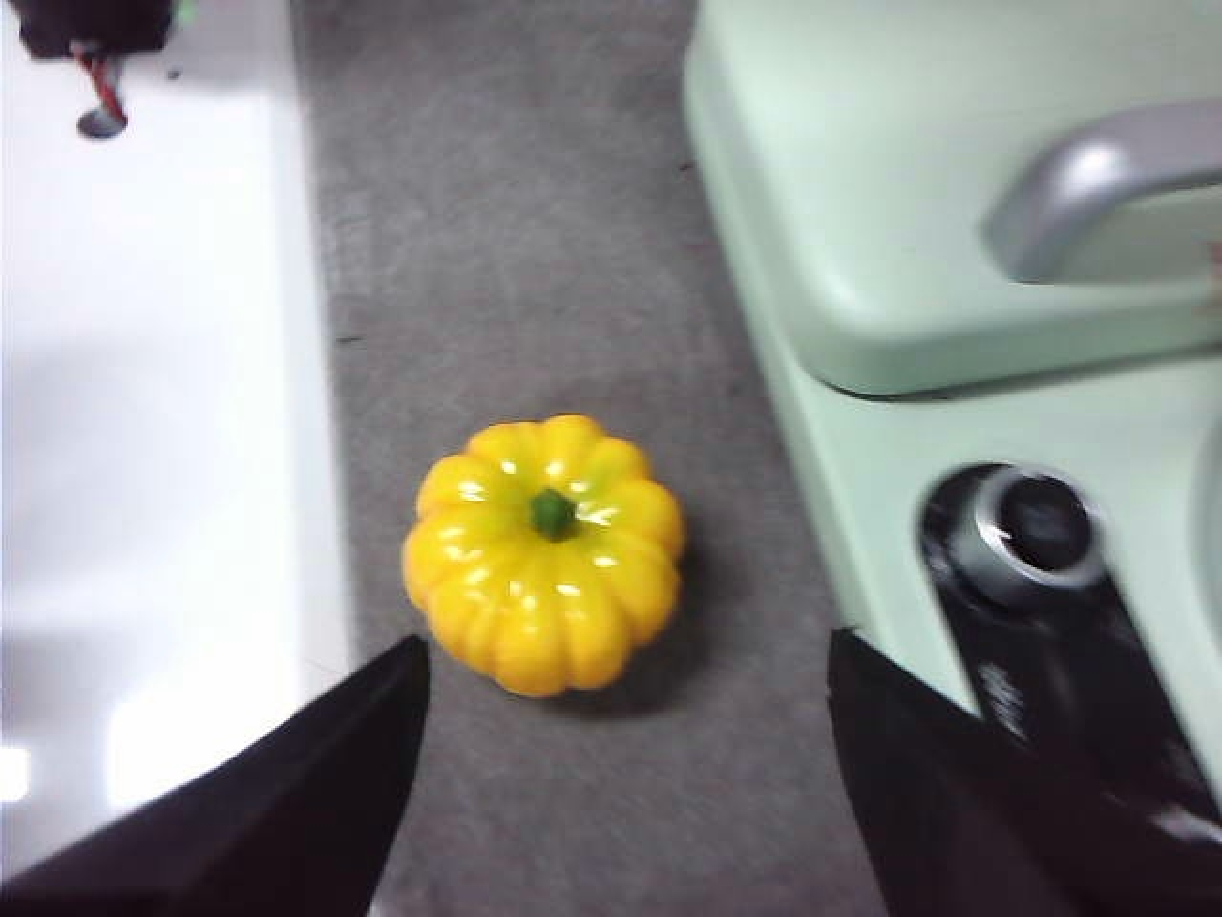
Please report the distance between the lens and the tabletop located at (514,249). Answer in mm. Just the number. 345
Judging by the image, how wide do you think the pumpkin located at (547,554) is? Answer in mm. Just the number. 76
